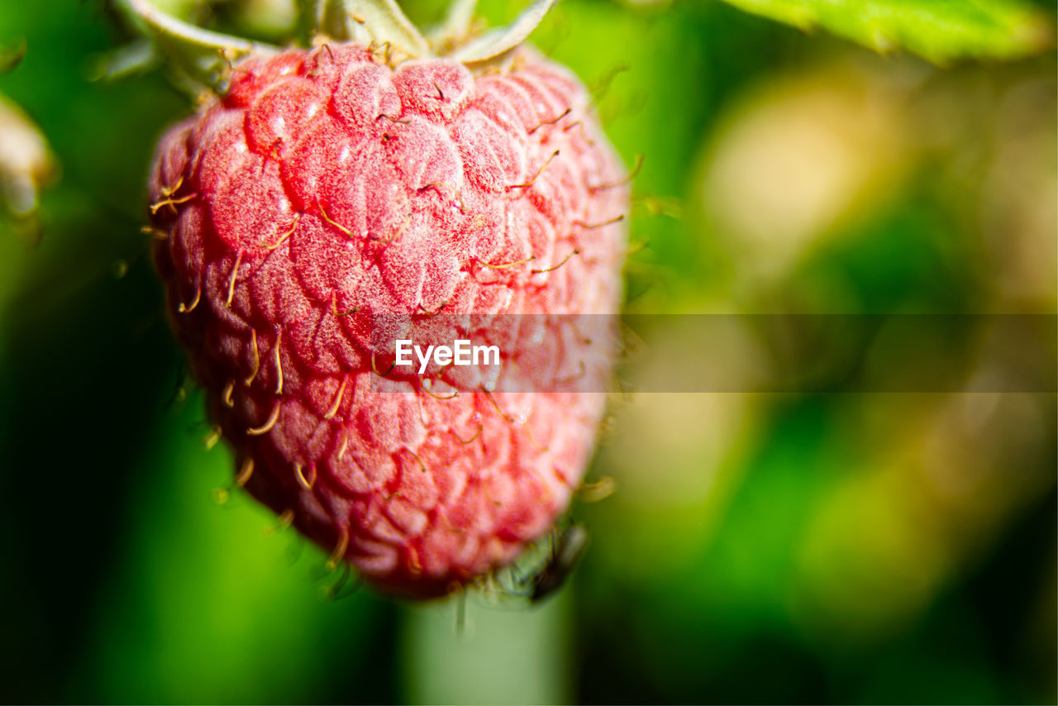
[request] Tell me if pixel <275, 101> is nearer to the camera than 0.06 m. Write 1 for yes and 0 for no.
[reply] 1
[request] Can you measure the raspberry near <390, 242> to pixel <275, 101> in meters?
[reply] 0.007 m.
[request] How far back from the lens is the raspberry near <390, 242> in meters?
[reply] 0.039 m.
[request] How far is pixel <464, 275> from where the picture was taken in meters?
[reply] 0.040 m.
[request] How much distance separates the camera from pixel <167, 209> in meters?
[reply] 0.042 m.
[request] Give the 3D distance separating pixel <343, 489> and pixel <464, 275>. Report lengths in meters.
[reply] 0.010 m.
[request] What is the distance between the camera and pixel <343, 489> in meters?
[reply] 0.044 m.
